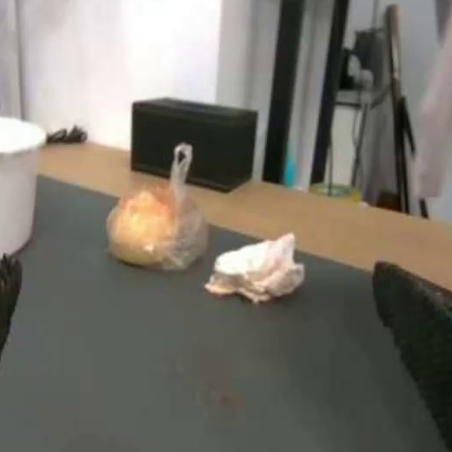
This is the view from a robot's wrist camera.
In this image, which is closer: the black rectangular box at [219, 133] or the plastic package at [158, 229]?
the plastic package

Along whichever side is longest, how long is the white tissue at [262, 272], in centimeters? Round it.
roughly 10cm

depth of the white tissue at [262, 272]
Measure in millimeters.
roughly 420mm

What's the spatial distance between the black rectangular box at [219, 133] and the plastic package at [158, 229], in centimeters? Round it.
roughly 30cm

